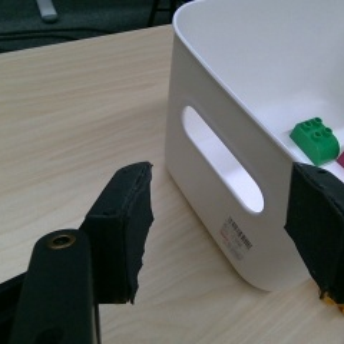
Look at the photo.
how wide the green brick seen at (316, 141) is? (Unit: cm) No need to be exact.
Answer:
5 cm.
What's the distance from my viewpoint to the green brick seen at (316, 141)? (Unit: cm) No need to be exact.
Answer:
33 cm.
